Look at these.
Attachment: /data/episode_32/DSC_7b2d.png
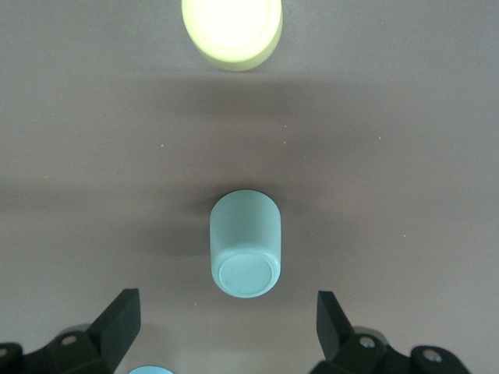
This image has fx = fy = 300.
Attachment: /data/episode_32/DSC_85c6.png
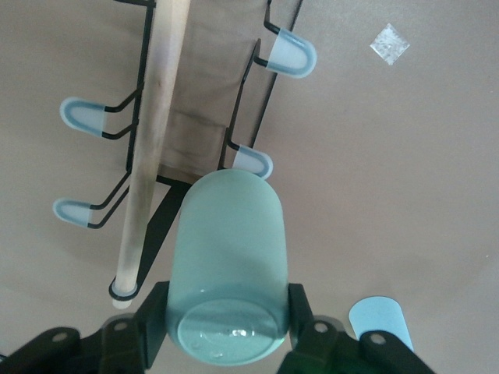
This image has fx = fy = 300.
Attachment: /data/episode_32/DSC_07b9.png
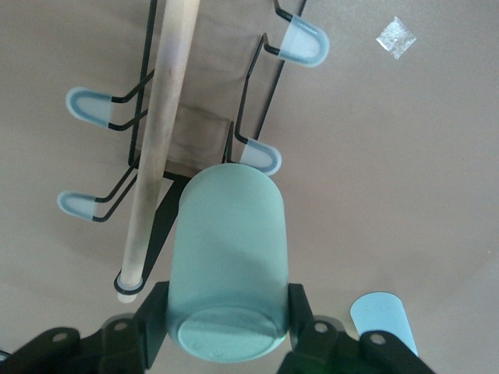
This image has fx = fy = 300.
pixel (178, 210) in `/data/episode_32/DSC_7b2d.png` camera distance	313 millimeters
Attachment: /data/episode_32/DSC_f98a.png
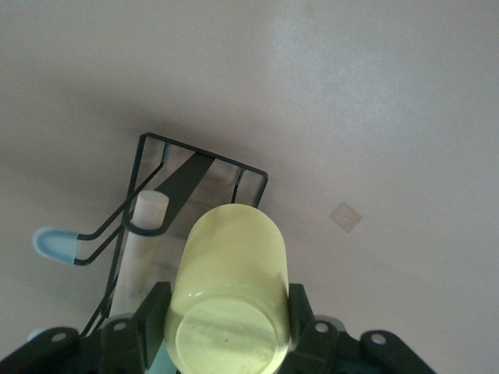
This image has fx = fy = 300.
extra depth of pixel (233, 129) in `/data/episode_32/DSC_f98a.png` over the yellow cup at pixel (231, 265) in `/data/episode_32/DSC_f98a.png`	157 millimeters
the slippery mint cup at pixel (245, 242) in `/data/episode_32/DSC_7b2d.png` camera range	238 millimeters
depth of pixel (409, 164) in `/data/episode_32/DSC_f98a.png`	297 millimeters
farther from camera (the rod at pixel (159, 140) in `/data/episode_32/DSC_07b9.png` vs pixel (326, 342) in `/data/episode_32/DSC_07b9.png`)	The rod at pixel (159, 140) in `/data/episode_32/DSC_07b9.png`
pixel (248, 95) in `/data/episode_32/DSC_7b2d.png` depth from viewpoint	267 millimeters
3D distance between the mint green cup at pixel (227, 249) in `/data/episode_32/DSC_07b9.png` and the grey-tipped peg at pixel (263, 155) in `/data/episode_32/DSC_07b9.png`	68 millimeters
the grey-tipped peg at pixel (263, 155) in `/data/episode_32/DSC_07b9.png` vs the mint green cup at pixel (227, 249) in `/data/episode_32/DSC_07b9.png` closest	The mint green cup
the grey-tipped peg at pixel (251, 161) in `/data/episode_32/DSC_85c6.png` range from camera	182 millimeters
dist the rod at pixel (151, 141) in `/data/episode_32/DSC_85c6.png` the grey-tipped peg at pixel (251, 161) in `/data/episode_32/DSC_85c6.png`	59 millimeters
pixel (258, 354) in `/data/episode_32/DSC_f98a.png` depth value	129 millimeters
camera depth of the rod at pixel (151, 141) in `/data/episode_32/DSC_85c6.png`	153 millimeters
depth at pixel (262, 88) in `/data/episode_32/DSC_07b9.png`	306 millimeters
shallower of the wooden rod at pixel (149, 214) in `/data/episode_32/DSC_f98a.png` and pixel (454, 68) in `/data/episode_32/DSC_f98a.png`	The wooden rod at pixel (149, 214) in `/data/episode_32/DSC_f98a.png`
